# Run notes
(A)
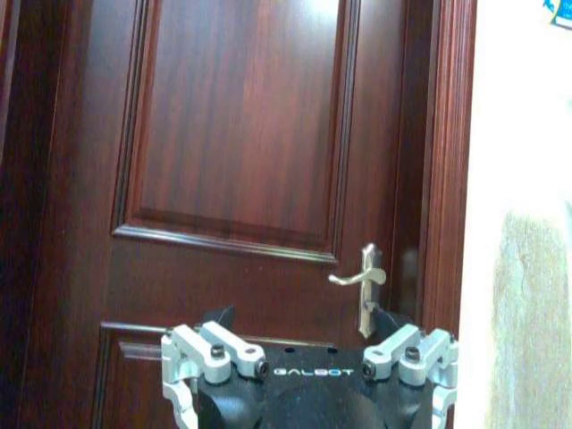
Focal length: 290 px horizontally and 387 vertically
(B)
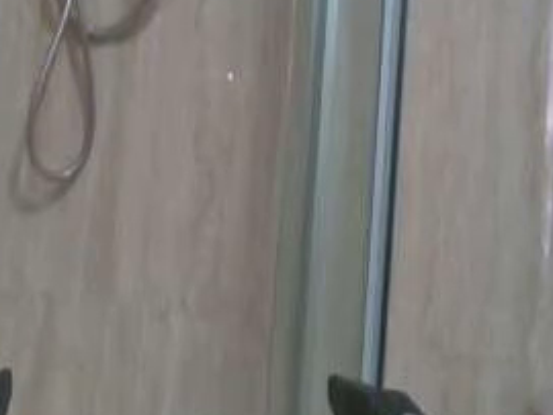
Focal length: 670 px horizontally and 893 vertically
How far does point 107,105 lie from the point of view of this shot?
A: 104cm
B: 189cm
A

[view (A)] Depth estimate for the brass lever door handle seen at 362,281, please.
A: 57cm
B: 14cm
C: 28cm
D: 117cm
A

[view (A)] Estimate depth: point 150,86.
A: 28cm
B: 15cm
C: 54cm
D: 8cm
C

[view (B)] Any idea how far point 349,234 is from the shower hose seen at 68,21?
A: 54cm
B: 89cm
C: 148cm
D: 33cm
A

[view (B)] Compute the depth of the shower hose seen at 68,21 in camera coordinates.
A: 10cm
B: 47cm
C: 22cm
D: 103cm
D

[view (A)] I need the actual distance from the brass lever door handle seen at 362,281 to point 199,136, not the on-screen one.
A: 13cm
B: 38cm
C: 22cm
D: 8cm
B

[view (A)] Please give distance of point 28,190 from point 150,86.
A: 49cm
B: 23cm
B

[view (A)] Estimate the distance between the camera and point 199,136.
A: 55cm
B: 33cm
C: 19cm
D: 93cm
A

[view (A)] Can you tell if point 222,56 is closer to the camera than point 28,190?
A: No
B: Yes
A

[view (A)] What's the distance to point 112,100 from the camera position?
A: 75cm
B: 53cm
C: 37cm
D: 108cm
B

